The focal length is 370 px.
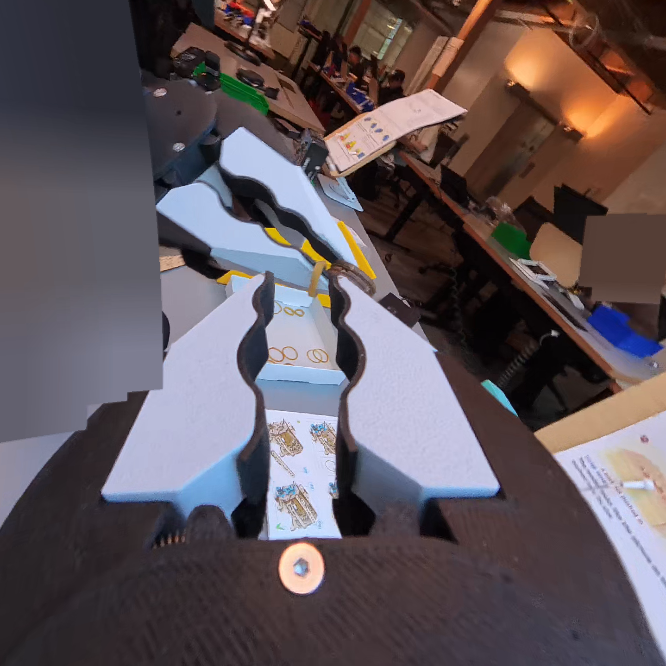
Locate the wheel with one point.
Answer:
(352, 276)

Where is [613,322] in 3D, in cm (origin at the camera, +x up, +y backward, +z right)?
(6.3, -183.8, 129.9)

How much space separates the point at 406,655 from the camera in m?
0.046

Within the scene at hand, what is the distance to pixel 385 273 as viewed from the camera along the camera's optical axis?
105.8cm

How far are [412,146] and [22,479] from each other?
4596 millimetres

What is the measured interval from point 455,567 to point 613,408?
481mm

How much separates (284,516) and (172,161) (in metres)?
0.357

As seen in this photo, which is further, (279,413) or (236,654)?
(279,413)

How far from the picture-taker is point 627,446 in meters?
0.414

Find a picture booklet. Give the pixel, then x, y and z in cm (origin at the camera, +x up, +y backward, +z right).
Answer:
(297, 475), at (-16.3, -44.6, -4.5)

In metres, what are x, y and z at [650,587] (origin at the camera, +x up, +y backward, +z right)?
(-0.217, -0.359, 0.272)

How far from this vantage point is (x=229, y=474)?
0.225ft

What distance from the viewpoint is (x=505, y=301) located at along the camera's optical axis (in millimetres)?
2747

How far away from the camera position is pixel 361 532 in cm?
43.3

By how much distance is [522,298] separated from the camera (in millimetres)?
2036

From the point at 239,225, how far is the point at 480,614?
16.6 cm

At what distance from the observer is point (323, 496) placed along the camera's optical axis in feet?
1.454

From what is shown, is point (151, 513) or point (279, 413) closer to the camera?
point (151, 513)
